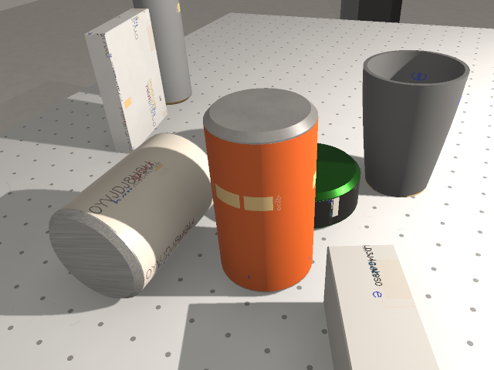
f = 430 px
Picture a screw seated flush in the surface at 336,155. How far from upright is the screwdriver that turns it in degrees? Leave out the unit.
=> 0
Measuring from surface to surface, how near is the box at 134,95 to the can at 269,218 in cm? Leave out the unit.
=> 18
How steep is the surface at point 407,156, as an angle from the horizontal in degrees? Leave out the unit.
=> 83
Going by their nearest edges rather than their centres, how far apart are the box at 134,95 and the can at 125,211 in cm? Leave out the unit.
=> 9
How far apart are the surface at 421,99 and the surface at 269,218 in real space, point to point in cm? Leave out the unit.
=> 15
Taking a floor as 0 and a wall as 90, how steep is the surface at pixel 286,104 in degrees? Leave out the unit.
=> 0
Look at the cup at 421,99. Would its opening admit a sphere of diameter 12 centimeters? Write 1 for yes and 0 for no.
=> 0
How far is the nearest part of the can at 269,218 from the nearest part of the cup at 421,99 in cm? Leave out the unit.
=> 8
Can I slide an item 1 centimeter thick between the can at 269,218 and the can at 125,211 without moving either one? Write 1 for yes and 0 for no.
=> 1
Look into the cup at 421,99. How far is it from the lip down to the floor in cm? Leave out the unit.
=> 10
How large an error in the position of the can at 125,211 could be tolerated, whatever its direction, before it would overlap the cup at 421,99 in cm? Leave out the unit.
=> 13
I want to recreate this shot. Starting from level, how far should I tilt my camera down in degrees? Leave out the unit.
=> 35
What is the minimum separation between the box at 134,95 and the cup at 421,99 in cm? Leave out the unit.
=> 23
